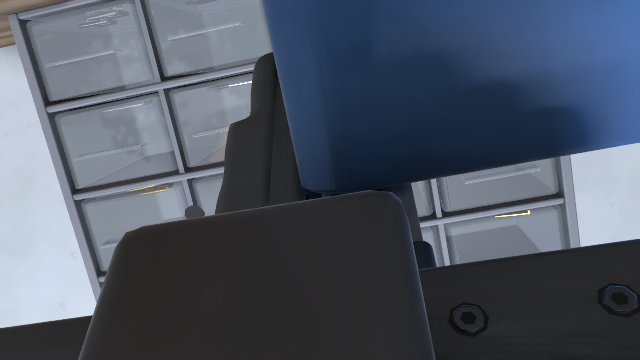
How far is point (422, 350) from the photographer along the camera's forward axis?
0.04m

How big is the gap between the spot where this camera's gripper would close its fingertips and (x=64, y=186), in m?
0.36

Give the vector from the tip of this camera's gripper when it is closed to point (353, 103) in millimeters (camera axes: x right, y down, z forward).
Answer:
(6, 13, -64)

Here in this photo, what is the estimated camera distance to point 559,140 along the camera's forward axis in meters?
0.09

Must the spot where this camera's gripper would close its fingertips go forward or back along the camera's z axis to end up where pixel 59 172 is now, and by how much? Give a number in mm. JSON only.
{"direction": "forward", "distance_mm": 292}

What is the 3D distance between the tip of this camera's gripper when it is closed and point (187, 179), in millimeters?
309

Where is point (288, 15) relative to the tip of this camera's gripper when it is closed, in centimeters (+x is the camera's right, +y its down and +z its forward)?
(-0.5, -0.1, -6.4)

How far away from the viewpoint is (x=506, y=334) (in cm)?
6.5

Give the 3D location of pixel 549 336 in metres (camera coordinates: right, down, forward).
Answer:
(0.027, 0.018, 0.064)

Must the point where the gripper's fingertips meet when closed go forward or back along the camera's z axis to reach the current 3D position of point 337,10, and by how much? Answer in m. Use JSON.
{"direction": "back", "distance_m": 0.067}

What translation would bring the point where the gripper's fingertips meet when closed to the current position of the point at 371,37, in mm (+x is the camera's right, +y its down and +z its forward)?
(9, 3, -66)

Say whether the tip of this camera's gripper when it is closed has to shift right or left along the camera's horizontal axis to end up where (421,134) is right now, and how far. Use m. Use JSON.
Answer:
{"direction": "right", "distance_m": 0.017}

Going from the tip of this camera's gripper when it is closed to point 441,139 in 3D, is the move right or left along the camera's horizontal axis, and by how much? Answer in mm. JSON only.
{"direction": "right", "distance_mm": 21}

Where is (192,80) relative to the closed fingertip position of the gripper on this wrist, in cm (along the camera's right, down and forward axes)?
(-9.7, -5.0, 26.7)

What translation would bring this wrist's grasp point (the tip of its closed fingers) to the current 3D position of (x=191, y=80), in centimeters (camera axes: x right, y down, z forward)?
(-9.8, -5.0, 26.7)

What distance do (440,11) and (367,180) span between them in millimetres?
30

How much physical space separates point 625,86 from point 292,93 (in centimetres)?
5.4

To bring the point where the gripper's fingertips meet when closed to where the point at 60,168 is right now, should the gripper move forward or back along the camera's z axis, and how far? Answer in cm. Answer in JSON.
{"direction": "forward", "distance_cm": 29.1}

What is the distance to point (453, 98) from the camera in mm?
91

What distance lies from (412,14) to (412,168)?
0.083 feet
